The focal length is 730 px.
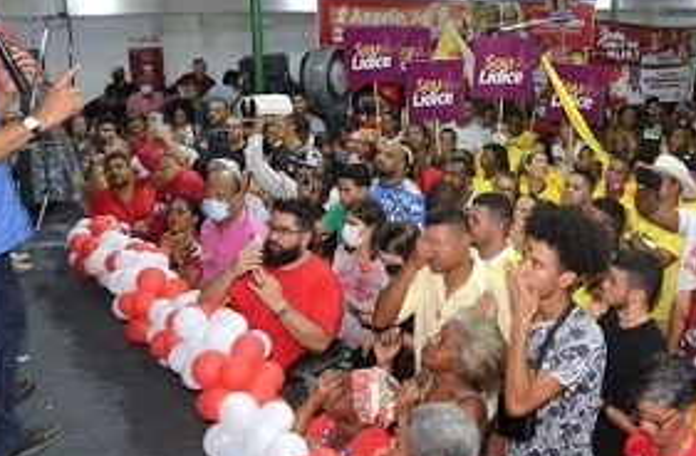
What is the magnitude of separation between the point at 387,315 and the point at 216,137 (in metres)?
4.39

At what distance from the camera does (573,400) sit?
2452 millimetres

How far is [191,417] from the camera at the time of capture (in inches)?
161

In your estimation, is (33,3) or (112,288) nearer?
(112,288)

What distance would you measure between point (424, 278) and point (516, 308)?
88 centimetres

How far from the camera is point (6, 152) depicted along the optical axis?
2405 millimetres

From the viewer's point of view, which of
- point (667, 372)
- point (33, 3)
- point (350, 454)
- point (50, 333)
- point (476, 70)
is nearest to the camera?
point (667, 372)

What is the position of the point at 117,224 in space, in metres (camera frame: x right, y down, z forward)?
(-1.82, -0.04, 6.13)

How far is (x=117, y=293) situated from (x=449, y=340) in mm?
3255

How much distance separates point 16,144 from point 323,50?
7.73 metres

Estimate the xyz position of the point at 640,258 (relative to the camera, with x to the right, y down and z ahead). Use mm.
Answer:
(1170, 124, 2811)

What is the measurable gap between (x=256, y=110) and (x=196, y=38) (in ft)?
22.3

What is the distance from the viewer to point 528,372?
246cm

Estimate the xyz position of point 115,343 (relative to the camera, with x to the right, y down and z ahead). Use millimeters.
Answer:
(-1497, 741, 5039)

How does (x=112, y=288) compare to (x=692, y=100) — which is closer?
(x=112, y=288)

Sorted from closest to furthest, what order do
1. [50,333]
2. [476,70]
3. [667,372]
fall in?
[667,372] < [50,333] < [476,70]

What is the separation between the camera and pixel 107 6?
1183 centimetres

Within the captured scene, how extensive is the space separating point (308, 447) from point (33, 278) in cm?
406

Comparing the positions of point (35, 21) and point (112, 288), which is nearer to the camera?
point (112, 288)

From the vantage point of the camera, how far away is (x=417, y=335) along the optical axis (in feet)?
10.7

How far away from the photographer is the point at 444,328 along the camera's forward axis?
263cm

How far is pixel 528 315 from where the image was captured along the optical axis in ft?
7.95

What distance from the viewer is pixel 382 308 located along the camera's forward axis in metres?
3.42
